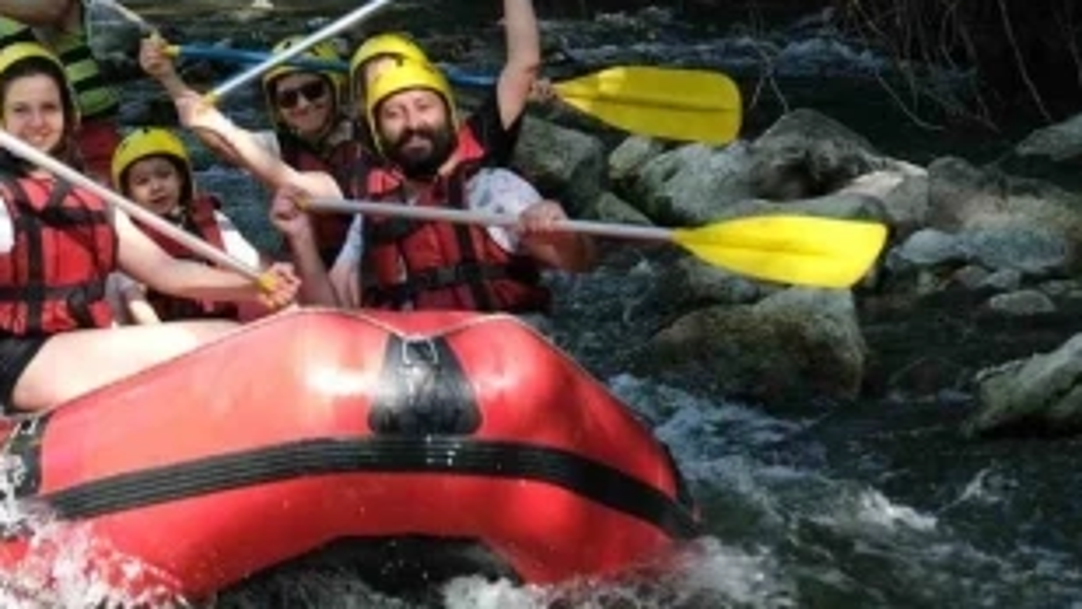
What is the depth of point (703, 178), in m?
7.910
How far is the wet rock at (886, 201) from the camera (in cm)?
755.5
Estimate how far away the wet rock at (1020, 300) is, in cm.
669.1
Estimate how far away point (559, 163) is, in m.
8.297
